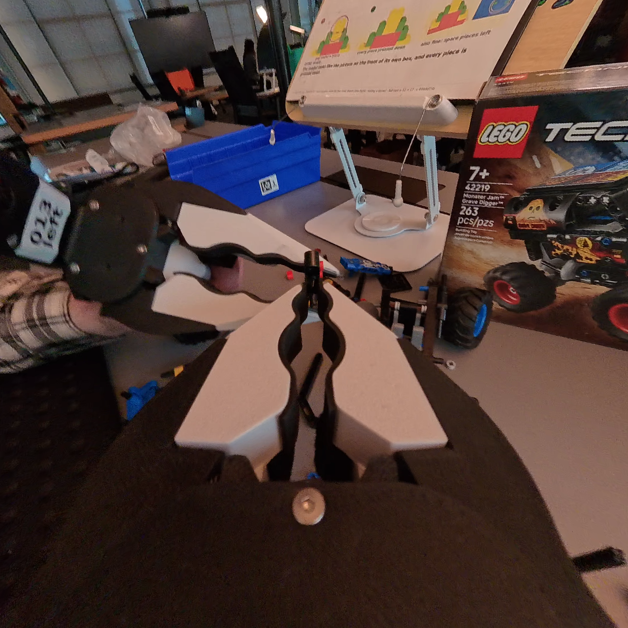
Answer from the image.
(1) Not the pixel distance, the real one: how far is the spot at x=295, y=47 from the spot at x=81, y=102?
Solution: My estimate is 443.6 centimetres.
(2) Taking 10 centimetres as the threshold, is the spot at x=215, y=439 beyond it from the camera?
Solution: No
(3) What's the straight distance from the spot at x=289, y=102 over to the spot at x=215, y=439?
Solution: Somewhere around 48.2 centimetres.
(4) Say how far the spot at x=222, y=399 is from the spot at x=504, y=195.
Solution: 24.3 centimetres
